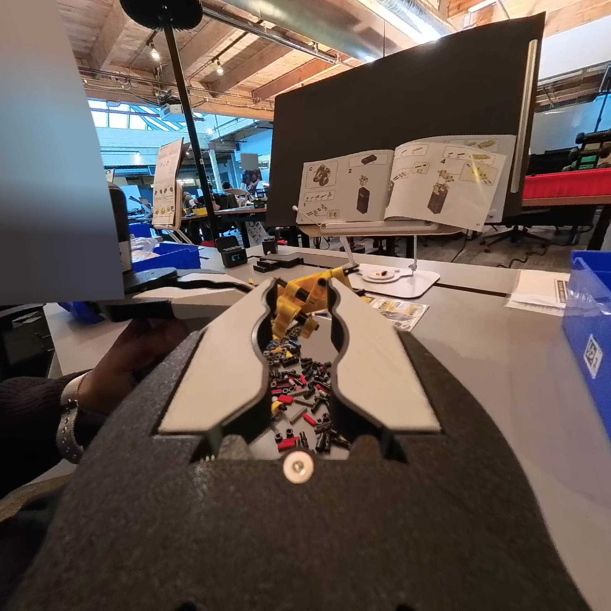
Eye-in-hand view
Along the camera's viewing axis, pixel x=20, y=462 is 23.4 cm out.
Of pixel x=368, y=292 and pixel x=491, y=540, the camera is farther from pixel x=368, y=292.
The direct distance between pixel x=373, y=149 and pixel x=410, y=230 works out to 16.6 cm.
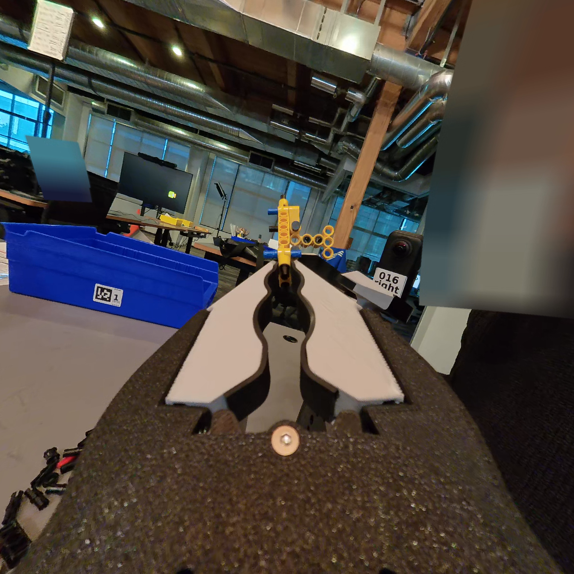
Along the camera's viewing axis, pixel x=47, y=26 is 152.5 cm out.
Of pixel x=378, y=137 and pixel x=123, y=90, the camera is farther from pixel x=123, y=90.
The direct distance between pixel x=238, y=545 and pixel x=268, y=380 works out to 3.9 cm.
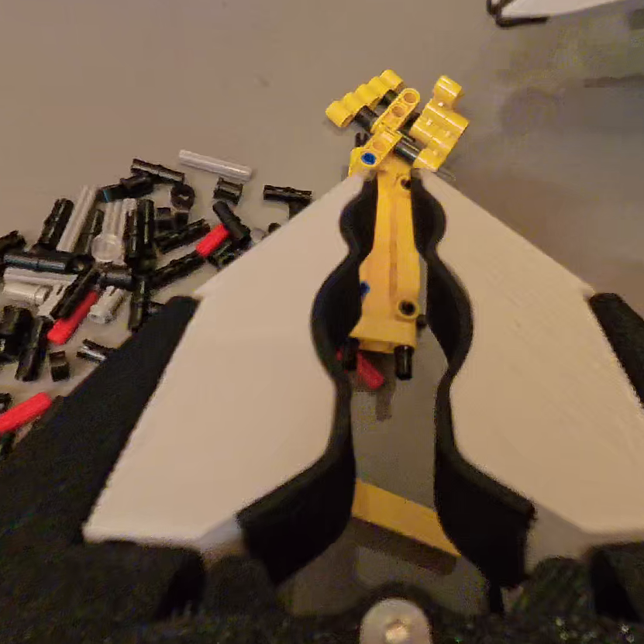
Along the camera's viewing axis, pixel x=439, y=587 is 17.0 cm out.
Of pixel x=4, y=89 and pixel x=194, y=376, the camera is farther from pixel x=4, y=89.
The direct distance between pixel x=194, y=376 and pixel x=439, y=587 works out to 11.4 cm.
